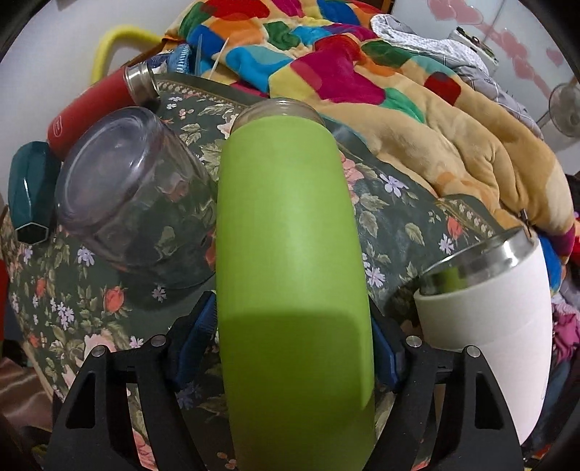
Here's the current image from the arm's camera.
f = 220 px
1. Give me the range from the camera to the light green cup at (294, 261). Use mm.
Approximately 72 mm
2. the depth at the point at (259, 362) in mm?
Approximately 65 mm
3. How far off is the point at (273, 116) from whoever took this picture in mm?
Approximately 88 mm
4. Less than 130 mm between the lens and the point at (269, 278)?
Yes
